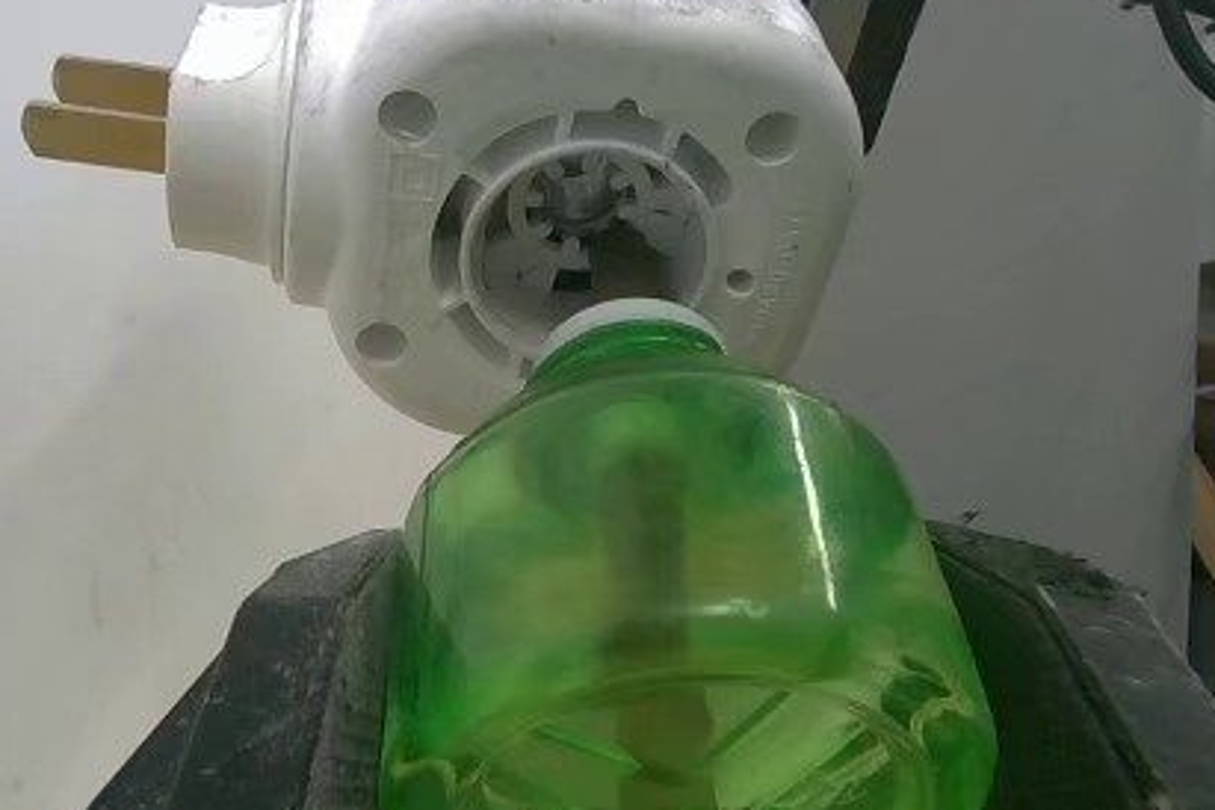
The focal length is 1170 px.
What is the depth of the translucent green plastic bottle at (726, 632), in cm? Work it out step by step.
True span ≈ 3.9 cm
Endpoints: (398, 607), (967, 652)
Span in the image = √((967 - 398)² + (652 - 607)²) = 571 px
Depth = focal length · true span / span in the image = 1170 · 3.9 / 571 = 8.0 cm
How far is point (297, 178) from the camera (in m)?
0.11
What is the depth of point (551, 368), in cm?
10.0
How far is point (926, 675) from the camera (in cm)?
7.2
